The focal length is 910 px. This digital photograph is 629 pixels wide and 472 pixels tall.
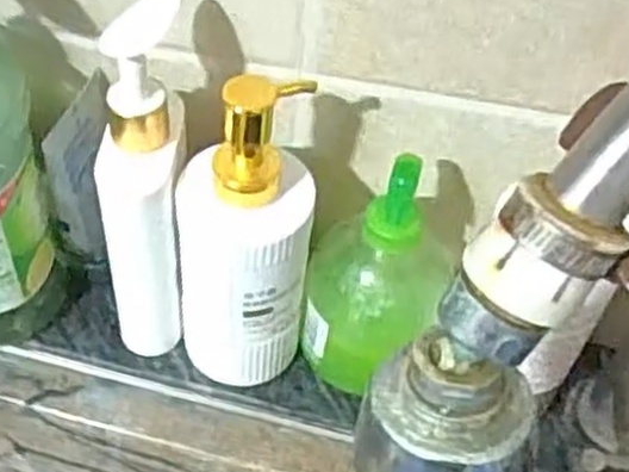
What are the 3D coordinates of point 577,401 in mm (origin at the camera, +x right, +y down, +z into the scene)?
(157, 101, 588)

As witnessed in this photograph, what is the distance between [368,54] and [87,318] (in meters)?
0.257

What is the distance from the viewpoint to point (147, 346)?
1.928 feet

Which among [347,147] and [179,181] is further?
[347,147]

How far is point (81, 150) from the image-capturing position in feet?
1.718

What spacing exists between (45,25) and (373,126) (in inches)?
7.79

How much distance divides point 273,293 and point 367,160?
3.90 inches

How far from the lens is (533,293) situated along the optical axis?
0.229 m

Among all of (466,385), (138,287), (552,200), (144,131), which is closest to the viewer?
(552,200)

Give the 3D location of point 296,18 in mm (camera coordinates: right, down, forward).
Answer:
(-10, -114, 484)

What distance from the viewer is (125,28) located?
433 millimetres

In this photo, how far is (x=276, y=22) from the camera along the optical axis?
19.23 inches

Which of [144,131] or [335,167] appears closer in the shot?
[144,131]

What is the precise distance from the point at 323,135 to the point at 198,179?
98 mm

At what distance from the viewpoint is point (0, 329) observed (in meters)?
0.586

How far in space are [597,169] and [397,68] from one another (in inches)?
11.00

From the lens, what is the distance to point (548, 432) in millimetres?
583

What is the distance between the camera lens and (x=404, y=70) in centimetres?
49.3

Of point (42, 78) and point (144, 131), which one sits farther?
point (42, 78)

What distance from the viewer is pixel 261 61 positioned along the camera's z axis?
0.508 meters

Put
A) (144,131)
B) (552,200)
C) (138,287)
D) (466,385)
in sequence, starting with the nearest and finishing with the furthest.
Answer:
(552,200) → (466,385) → (144,131) → (138,287)

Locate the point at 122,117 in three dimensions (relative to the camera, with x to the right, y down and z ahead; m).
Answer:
(-0.098, -0.061, 0.459)

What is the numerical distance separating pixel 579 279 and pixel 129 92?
0.923 ft
